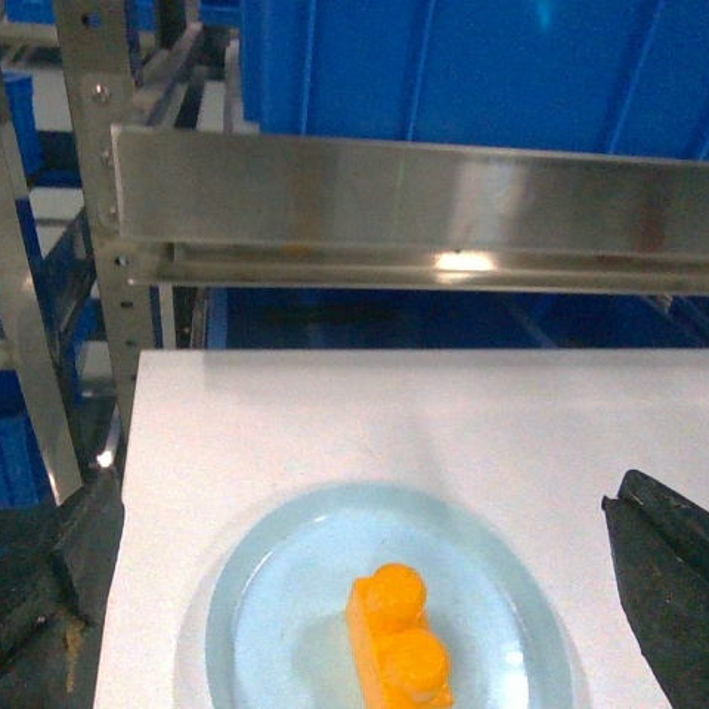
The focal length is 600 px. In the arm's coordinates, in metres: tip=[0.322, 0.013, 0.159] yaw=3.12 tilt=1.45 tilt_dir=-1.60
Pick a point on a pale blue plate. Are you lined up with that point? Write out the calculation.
Pale blue plate: at (276, 635)
Going straight down, the gripper lands: below the picture
Error right in the picture: about -0.008 m
Error up in the picture: about 0.093 m
Picture right, in the arm's axes = (cos(yaw), sin(yaw)) = (cos(3.12), sin(3.12)) = (-1.000, 0.022)
Picture up, in the arm's axes = (-sin(yaw), cos(yaw)) = (-0.022, -1.000)
Move = error right * picture right + error up * picture up = -0.008 * (-1.000, 0.022) + 0.093 * (-0.022, -1.000) = (0.006, -0.093) m
Goal = tip + move = (0.322, 0.013) + (0.006, -0.093) = (0.328, -0.080) m
Distance to move = sqrt(0.006^2 + (-0.093)^2) = 0.093 m
Lined up (within 0.02 m)? 0.093 >= 0.02, so no
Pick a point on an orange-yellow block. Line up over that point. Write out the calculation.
Orange-yellow block: at (402, 660)
Going straight down, the gripper lands: below the picture
Error right in the picture: about 0.044 m
Error up in the picture: about 0.057 m
Picture right, in the arm's axes = (cos(yaw), sin(yaw)) = (cos(3.12), sin(3.12)) = (-1.000, 0.022)
Picture up, in the arm's axes = (-sin(yaw), cos(yaw)) = (-0.022, -1.000)
Move = error right * picture right + error up * picture up = 0.044 * (-1.000, 0.022) + 0.057 * (-0.022, -1.000) = (-0.045, -0.056) m
Goal = tip + move = (0.322, 0.013) + (-0.045, -0.056) = (0.277, -0.043) m
Distance to move = sqrt((-0.045)^2 + (-0.056)^2) = 0.072 m
Lined up already (within 0.02 m)? 0.072 >= 0.02, so no
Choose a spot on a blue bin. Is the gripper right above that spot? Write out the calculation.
Blue bin: at (625, 77)
Going straight down, the gripper lands: below the picture
Error right in the picture: about 0.183 m
Error up in the picture: about 0.322 m
Picture right, in the arm's axes = (cos(yaw), sin(yaw)) = (cos(3.12), sin(3.12)) = (-1.000, 0.022)
Picture up, in the arm's axes = (-sin(yaw), cos(yaw)) = (-0.022, -1.000)
Move = error right * picture right + error up * picture up = 0.183 * (-1.000, 0.022) + 0.322 * (-0.022, -1.000) = (-0.190, -0.318) m
Goal = tip + move = (0.322, 0.013) + (-0.190, -0.318) = (0.132, -0.305) m
Distance to move = sqrt((-0.190)^2 + (-0.318)^2) = 0.370 m
Lined up (within 0.02 m)? 0.370 >= 0.02, so no
